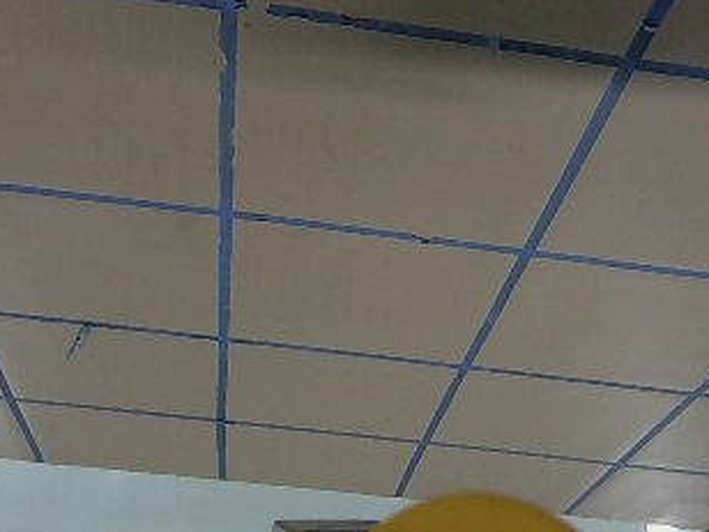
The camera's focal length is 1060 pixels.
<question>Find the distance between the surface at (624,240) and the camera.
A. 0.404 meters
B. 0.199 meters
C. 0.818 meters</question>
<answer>C. 0.818 meters</answer>
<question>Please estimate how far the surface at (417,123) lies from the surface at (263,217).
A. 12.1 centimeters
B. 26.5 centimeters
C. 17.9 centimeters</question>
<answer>C. 17.9 centimeters</answer>
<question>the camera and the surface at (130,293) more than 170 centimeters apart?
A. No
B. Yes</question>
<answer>A. No</answer>
